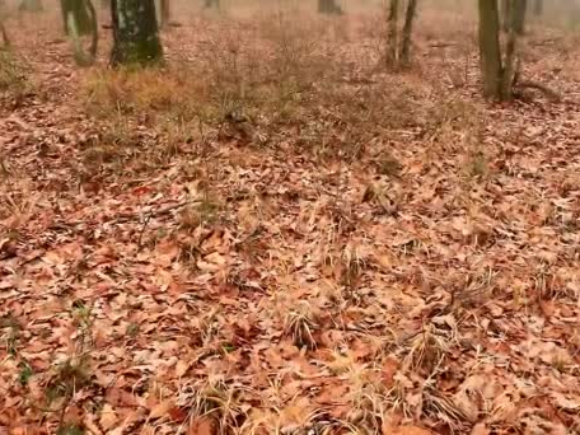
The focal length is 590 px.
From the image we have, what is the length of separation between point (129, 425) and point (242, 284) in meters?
1.83

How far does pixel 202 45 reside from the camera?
13.8 metres

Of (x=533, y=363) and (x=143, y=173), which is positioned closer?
(x=533, y=363)

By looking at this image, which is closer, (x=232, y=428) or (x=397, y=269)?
(x=232, y=428)

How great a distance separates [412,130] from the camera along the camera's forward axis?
886cm

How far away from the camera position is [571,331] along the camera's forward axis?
500 centimetres

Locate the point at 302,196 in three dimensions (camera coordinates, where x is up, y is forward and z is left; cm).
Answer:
(25, 707, -15)

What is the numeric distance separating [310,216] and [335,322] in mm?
1756

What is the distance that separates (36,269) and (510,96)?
8.26m

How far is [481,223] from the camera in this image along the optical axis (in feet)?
21.4

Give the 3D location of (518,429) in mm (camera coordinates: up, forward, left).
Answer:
(-1463, 4059, -1577)

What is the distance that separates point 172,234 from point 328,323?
83.0 inches

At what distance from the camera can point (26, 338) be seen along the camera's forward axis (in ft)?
16.2

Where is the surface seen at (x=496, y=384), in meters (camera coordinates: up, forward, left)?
(-1.26, 4.42, -1.55)

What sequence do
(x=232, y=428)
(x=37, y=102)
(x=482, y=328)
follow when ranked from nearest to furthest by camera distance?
(x=232, y=428), (x=482, y=328), (x=37, y=102)

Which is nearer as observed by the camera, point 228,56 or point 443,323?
point 443,323

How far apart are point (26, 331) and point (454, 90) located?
8.64m

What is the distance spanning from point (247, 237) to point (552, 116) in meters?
6.32

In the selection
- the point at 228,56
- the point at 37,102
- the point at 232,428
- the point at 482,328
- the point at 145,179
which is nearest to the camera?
the point at 232,428

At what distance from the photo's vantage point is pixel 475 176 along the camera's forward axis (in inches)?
295

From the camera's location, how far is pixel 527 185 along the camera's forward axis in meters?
7.42

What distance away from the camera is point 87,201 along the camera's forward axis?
6968mm

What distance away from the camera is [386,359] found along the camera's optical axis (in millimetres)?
4644
